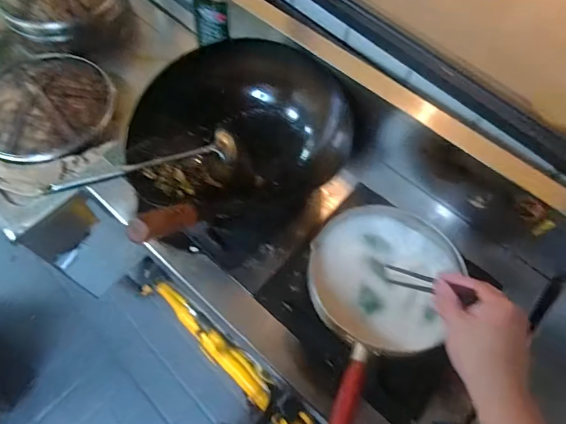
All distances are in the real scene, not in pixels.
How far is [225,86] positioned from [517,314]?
58.4 centimetres

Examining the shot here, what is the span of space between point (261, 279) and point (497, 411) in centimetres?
37.9

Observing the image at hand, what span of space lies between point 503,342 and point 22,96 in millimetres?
923

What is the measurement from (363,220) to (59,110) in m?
0.634

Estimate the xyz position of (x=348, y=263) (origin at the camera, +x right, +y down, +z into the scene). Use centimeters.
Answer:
(9.9, 7.9, 65.8)

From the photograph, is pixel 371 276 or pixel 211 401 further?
pixel 211 401

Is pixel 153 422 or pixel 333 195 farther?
pixel 153 422

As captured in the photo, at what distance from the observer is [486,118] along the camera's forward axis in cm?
76.2

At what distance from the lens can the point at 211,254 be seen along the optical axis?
704 mm

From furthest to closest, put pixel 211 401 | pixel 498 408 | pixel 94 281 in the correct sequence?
pixel 211 401
pixel 94 281
pixel 498 408

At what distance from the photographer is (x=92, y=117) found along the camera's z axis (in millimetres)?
852

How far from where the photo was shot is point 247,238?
0.733 m

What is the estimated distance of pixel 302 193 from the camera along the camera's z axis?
754 millimetres

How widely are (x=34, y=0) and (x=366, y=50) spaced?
0.726m

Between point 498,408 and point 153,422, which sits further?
point 153,422

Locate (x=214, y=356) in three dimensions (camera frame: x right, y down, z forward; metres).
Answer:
(-0.199, 0.417, 1.233)

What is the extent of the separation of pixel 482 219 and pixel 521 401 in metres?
0.460

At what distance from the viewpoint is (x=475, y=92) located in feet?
2.521

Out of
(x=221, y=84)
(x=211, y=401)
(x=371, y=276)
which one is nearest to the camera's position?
(x=371, y=276)

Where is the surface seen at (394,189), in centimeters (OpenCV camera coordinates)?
(22.0, -4.5, 86.2)

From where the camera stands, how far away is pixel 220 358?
4.037 ft

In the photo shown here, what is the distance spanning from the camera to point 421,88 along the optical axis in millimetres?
792

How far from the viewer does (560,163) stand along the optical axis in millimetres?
713
